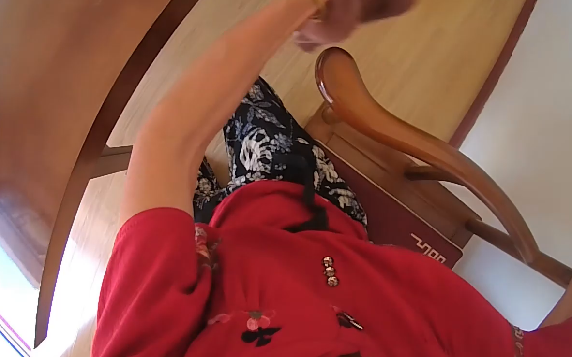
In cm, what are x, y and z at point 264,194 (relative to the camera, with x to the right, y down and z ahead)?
(-2.9, 2.1, 40.5)

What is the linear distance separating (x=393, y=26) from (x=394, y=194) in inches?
26.17

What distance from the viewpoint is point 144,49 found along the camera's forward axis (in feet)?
1.100

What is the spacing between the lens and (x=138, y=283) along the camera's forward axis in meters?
0.162

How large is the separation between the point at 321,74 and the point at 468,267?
0.557 meters

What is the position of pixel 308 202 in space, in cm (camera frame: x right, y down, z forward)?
(2.9, 3.2, 39.6)

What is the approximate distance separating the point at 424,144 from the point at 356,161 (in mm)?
251

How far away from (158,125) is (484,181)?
0.384 m

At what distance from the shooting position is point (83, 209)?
0.396 metres

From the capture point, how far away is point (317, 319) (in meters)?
0.182

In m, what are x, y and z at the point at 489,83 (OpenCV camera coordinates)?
(0.767, -0.362, 0.907)

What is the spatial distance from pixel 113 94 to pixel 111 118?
0.045 m

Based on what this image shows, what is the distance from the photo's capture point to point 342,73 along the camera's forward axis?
31.2 centimetres

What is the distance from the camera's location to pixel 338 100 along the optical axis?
0.322m

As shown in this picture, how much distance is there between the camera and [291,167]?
0.482m

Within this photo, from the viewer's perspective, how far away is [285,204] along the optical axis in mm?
388

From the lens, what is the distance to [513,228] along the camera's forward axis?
349mm

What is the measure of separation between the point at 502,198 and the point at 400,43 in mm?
787
